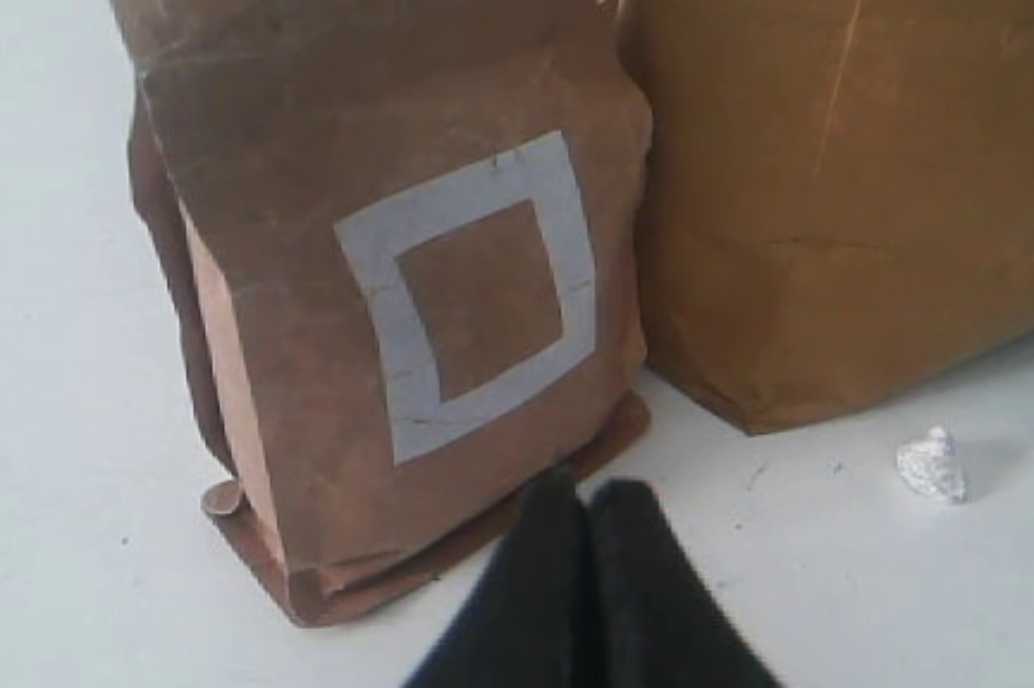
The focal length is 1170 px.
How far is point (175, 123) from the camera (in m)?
0.214
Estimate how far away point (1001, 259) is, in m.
0.310
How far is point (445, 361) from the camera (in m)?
0.264
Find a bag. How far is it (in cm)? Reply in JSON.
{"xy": [392, 130], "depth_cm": 24.8}
